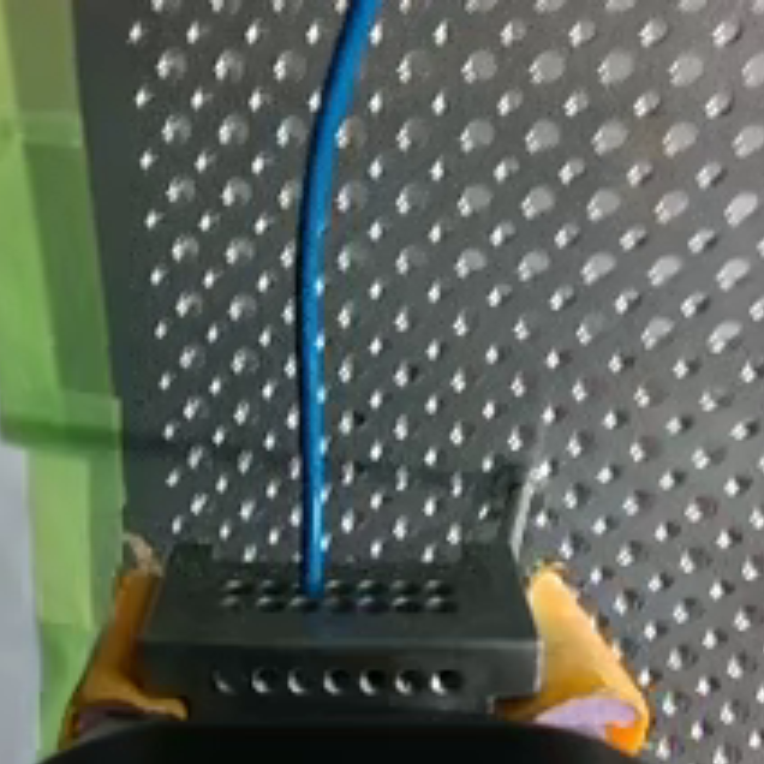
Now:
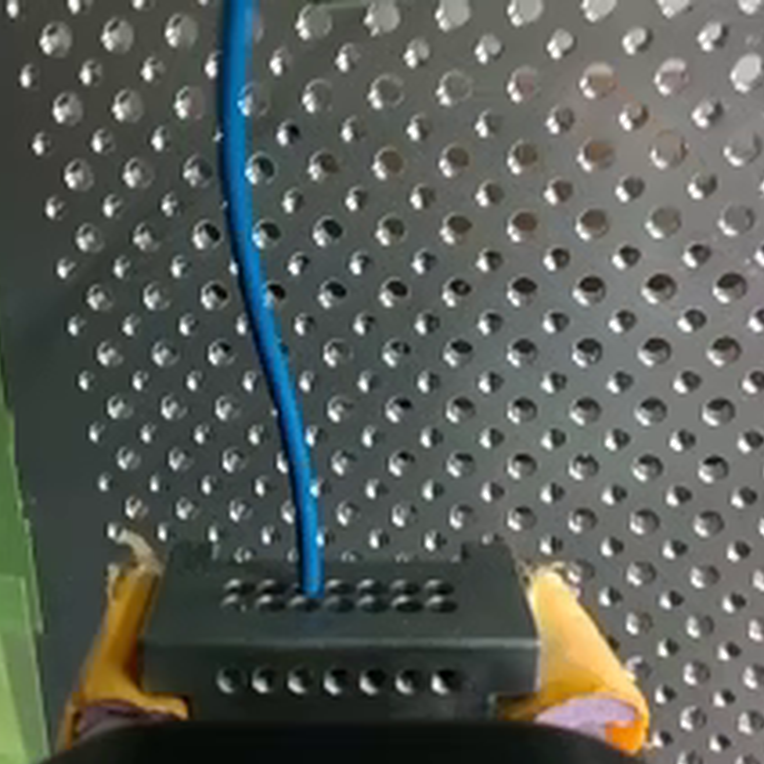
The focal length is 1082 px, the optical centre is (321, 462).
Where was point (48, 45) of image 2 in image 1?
[198, 504]
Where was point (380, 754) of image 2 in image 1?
on the gripper
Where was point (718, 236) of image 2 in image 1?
[718, 721]
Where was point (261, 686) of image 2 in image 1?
moved
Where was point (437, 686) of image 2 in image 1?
moved
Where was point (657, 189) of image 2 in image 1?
[671, 681]
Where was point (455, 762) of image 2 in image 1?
on the gripper
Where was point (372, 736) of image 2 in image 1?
on the gripper
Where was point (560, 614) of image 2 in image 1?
on the gripper
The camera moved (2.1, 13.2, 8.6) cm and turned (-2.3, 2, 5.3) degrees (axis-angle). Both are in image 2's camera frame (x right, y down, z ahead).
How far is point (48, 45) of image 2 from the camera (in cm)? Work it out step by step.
Same point in image 1: (198, 504)
Lens distortion: small
With the camera's turn undone = (198, 504) rotated by (2.3, -2, -5.3) degrees = (162, 474)
Disparity in y = 474 − 45 = 429 px
Pixels from centre = 474 − 462 = 12 px
Depth = (focal length × move down − pixels from centre × move ahead) / disparity = (1082 × 13.2 − 12 × 8.6) / 429 = (14282.4 − 103.2) / 429 = 14179.2 / 429 = 33.1 cm
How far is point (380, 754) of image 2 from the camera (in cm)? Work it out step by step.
Same point in image 1: it moves with the camera, so can't triangulate
Estimated depth ≈ 8.3 cm
